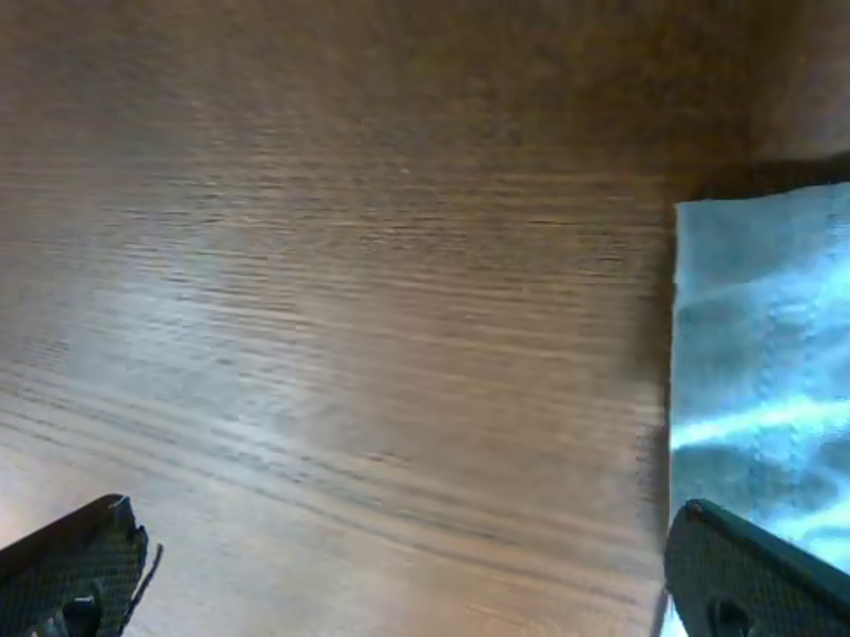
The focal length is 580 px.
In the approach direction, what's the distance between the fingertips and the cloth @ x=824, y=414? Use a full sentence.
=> Depth-wise, along the approach, the cloth @ x=824, y=414 lies in front of the fingers by 1.1 centimeters.
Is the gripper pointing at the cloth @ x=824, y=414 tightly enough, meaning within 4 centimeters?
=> No.
